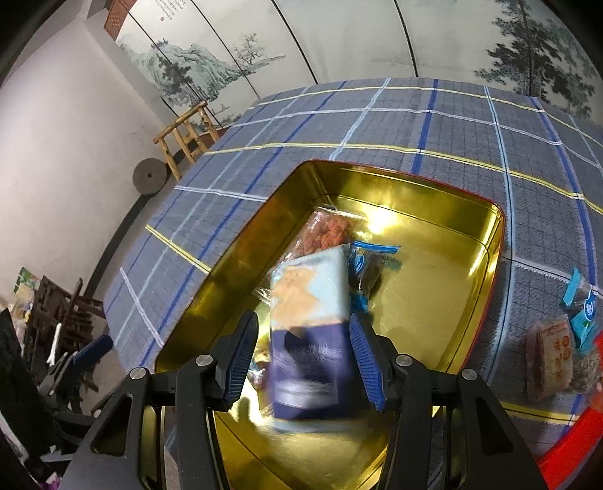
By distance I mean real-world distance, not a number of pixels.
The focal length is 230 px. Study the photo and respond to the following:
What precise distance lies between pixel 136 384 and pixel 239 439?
130mm

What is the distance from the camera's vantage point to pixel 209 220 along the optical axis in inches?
12.04

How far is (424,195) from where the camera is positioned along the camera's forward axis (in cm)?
15.0

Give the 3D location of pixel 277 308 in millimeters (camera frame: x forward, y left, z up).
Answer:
(153, 17, -36)

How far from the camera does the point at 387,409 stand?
0.204ft

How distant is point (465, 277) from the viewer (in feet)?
0.453

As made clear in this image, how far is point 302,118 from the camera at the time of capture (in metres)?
0.372

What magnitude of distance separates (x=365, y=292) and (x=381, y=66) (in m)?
1.015

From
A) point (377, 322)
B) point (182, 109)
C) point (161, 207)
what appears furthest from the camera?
point (182, 109)

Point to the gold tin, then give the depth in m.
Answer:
(470, 294), 0.131 m

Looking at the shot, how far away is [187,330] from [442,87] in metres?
0.517

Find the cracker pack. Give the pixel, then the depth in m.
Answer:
[308,339], 0.131 m

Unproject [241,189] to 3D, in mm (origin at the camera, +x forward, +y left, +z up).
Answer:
(313, 88, 93)

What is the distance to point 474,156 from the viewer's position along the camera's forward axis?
7.31 inches

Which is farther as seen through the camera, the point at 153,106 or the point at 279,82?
the point at 153,106

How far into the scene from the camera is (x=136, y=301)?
0.292m

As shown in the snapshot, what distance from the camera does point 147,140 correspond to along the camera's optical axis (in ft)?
7.160

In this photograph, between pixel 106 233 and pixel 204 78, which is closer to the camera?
pixel 204 78

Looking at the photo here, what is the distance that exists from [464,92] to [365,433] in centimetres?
48.8
